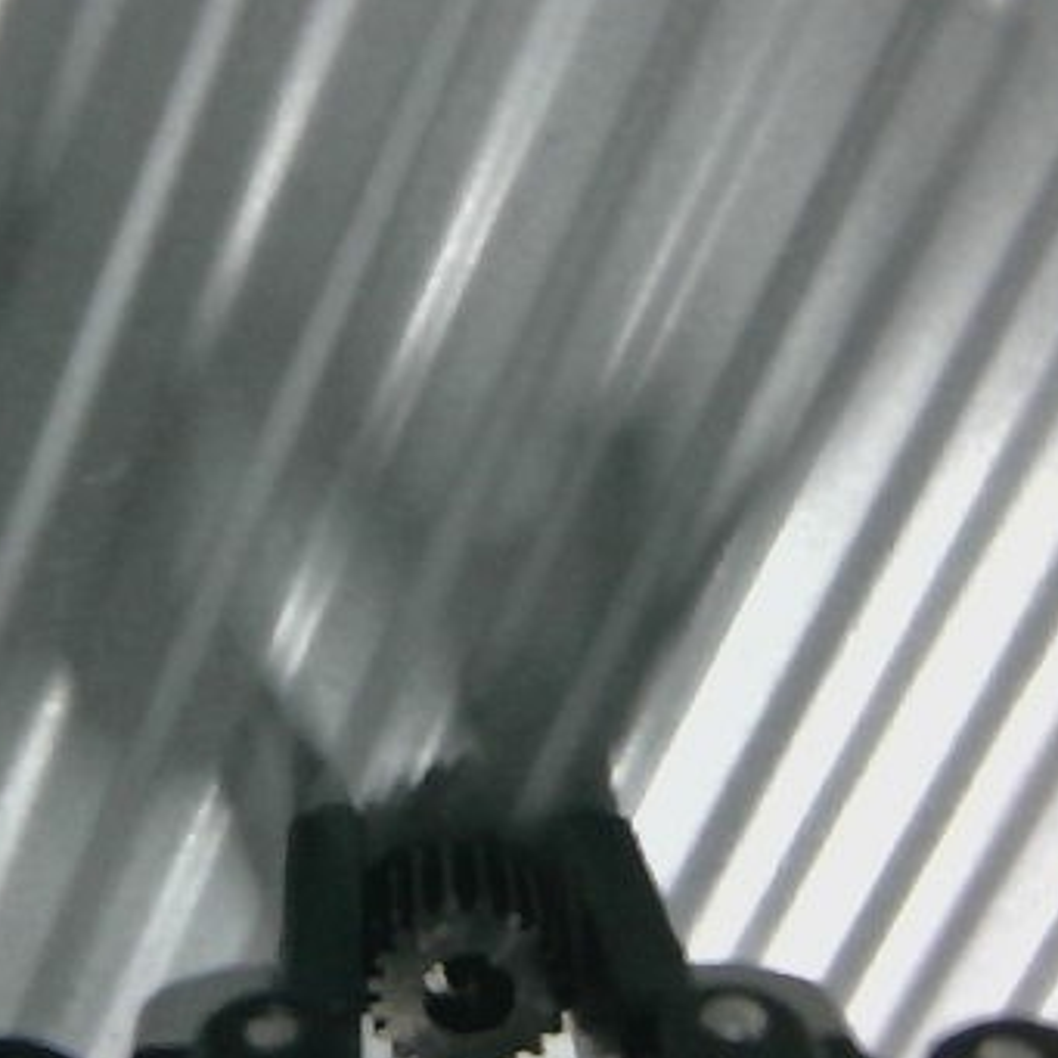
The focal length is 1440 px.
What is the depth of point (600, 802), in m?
0.156
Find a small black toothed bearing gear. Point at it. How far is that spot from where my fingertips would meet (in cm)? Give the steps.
Where the fingertips would meet: pixel (459, 907), depth: about 16.0 cm
Small black toothed bearing gear: pixel (460, 913), depth: about 14.2 cm
Forward = object depth - fingertip depth = 14.2 - 16.0 = -1.8 cm
Right of the fingertips: about -0.1 cm
Down from the fingertips: about -0.6 cm
Total distance = sqrt(forward^2 + right^2 + down^2) = sqrt((-1.8)^2 + (-0.1)^2 + (-0.6)^2) = 1.9 cm
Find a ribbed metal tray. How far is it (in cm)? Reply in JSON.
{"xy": [342, 215], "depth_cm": 14.1}
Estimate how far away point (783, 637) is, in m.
0.153
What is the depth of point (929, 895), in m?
0.160
